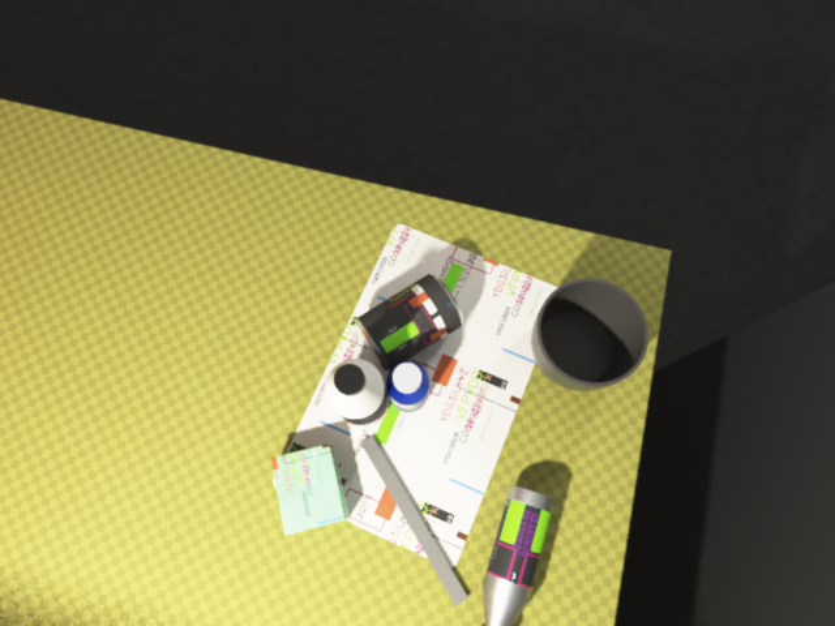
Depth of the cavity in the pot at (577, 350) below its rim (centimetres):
8.7
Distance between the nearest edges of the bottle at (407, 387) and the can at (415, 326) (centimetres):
0.5
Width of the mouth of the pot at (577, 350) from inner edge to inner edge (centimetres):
11.4
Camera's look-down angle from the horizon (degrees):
74
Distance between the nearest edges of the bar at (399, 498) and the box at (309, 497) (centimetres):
3.1
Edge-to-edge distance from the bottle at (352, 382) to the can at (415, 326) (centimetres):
1.1
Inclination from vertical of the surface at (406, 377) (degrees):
90
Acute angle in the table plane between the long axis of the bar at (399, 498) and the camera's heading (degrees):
32
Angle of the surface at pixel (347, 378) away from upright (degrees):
90
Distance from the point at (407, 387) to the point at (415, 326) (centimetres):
8.6
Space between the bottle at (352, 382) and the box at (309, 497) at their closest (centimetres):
3.1
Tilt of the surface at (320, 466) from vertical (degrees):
90
